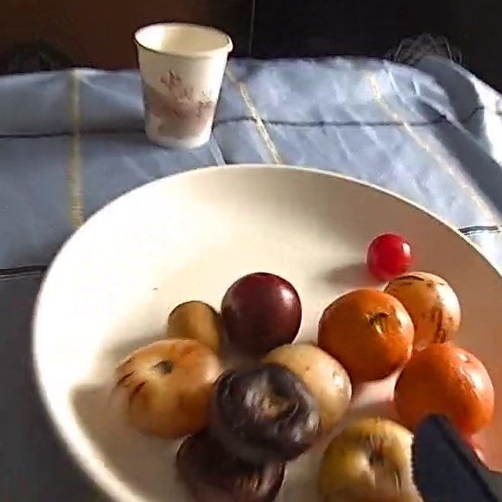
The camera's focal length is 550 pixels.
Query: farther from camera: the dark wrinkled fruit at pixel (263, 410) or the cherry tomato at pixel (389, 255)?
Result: cherry tomato
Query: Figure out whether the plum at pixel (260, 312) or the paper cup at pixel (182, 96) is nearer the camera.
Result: plum
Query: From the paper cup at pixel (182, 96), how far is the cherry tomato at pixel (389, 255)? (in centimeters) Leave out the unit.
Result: 19.4
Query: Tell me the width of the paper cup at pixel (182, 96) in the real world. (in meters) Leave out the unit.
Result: 0.062
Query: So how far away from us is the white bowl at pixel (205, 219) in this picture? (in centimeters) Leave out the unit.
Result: 33.1
